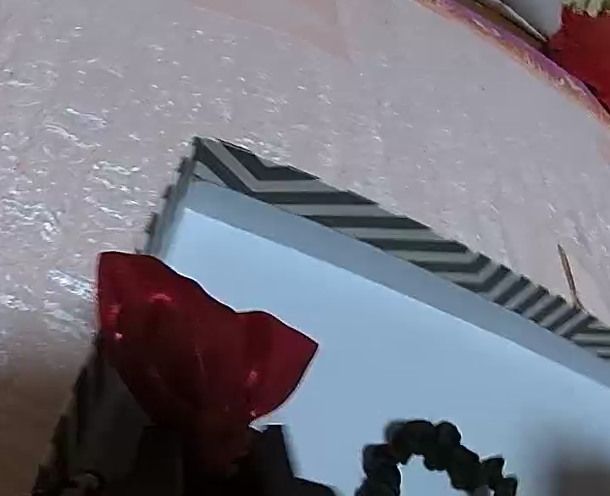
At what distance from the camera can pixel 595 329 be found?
0.21 m

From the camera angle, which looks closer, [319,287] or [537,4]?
[319,287]

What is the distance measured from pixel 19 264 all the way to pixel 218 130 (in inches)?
4.19

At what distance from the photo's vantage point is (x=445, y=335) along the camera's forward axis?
20.3 cm

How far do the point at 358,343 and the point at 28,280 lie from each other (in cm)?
11.5

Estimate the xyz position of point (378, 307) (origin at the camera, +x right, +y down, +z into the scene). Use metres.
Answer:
(0.028, 0.022, 0.196)

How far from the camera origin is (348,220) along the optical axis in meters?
0.18

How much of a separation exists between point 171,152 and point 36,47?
91 mm

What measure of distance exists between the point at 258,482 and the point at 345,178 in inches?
6.59

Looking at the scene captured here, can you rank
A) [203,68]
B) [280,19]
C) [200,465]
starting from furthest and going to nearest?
1. [280,19]
2. [203,68]
3. [200,465]

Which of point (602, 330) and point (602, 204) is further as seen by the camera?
point (602, 204)

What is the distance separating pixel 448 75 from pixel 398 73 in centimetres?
5.3

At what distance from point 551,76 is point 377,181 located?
1.075 ft

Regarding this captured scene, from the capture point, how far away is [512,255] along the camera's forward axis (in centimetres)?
26.6

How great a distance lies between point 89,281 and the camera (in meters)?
0.16

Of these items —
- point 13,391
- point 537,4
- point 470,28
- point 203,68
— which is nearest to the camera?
point 13,391

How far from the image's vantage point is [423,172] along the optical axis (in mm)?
270

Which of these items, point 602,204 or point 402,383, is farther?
point 602,204

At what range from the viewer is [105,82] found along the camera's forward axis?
0.21 metres

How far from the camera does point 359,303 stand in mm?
193

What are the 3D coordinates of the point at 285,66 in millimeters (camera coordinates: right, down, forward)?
(-8, -99, 272)

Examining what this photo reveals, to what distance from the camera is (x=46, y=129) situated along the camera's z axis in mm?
186

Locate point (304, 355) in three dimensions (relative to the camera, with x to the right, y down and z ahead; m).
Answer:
(0.000, 0.028, 0.133)
